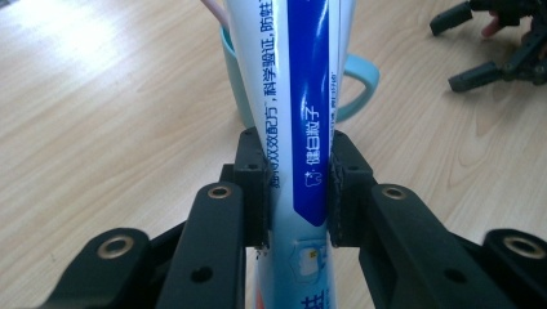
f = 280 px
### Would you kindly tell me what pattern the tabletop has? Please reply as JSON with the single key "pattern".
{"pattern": "wood grain"}

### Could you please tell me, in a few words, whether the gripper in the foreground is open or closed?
Closed around an object

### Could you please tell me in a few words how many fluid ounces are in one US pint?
16 US fluid ounces

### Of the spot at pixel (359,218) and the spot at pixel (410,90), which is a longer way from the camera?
spot at pixel (410,90)

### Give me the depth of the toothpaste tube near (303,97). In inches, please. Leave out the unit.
3

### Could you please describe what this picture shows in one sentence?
A black gripper holds a white and blue toothpaste tube with Chinese writing in front of a light blue mug on a table, with part of another black gripper at the upper right.

